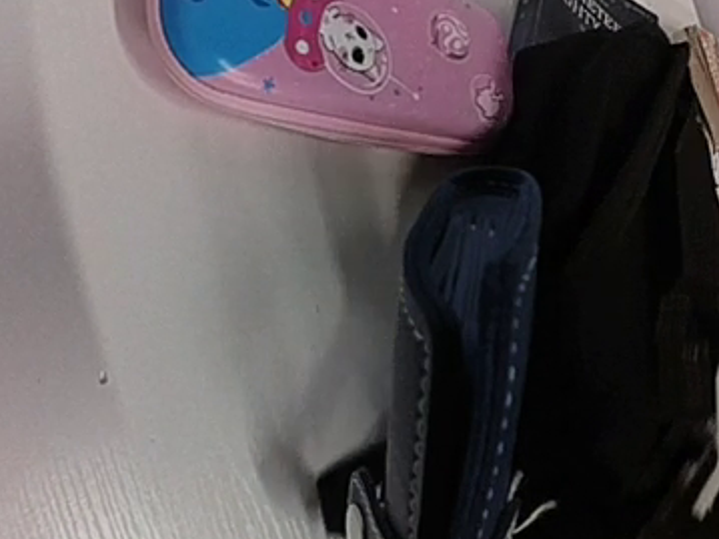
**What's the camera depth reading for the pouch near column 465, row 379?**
8.1 cm from the camera.

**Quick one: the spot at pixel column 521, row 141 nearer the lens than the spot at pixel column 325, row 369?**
no

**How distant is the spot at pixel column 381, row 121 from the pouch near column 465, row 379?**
I'd say 24.5 cm.

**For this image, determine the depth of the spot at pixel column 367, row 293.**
34.2 cm.

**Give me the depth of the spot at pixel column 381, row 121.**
It's 31.2 cm away.

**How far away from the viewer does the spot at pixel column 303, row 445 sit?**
About 30.4 cm from the camera.

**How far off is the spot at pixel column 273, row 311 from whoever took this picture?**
The depth is 30.6 cm.

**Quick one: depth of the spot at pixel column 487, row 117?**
Depth: 36.3 cm.

